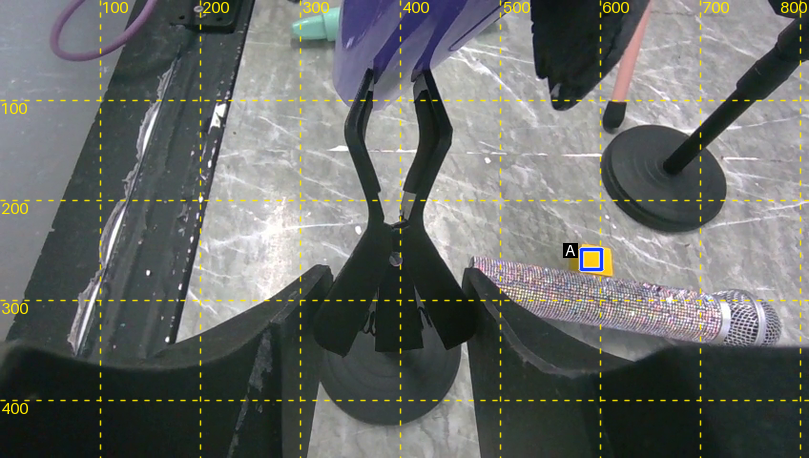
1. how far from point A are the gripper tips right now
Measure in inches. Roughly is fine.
9 inches
